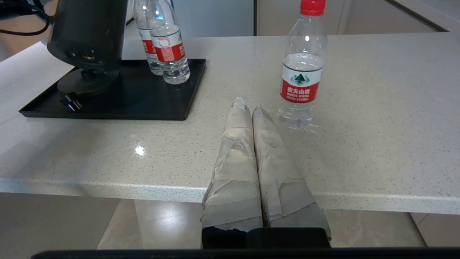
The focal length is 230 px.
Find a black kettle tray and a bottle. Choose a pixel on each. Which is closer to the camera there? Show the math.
Black kettle tray: at (141, 98), depth ≈ 50.9 cm
Bottle: at (306, 45), depth ≈ 32.0 cm
Comparison: 32.0 < 50.9
Closer: bottle
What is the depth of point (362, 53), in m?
0.612
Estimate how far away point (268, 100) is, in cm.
48.4
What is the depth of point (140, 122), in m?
0.452
